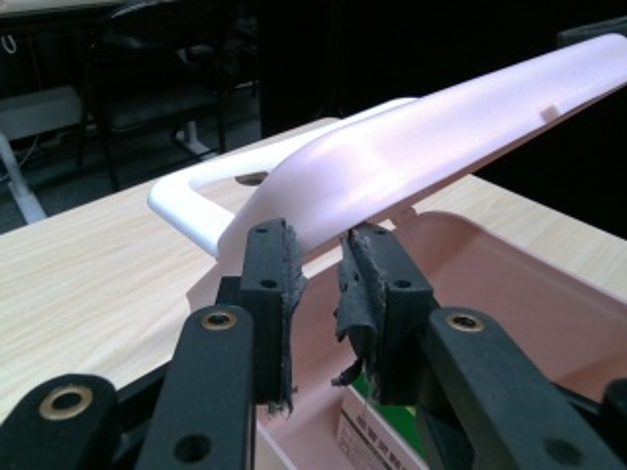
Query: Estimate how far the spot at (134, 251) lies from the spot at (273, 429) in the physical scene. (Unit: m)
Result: Roughly 0.264 m.
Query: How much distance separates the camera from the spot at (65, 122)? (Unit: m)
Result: Roughly 1.539 m.
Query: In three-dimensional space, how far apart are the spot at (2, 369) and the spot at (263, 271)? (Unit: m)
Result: Roughly 0.376 m.
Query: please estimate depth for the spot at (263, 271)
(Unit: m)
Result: Roughly 0.082 m.
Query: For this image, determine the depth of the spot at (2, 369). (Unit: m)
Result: Roughly 0.339 m.
